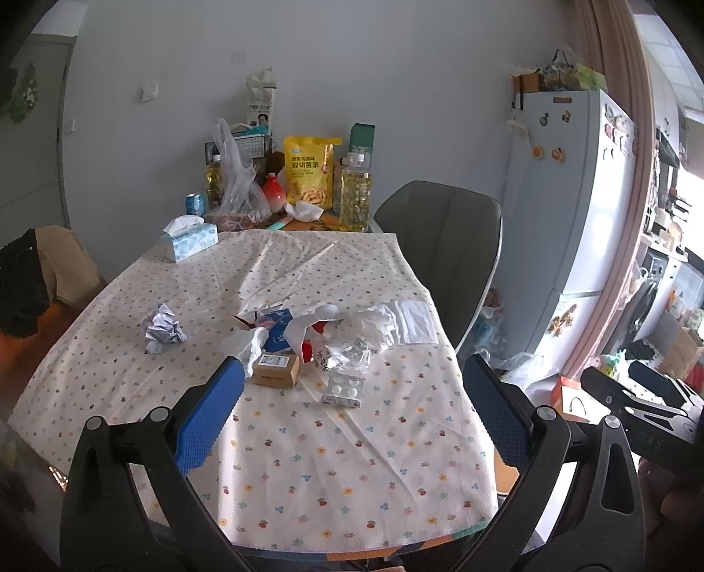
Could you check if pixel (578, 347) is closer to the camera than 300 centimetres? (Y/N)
Y
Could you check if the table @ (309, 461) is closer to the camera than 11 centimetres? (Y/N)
N
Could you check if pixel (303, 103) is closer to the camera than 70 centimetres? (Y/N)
N
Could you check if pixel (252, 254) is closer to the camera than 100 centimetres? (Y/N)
Y
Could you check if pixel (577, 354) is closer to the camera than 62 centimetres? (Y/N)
N
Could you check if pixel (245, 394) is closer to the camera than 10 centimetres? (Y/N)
N
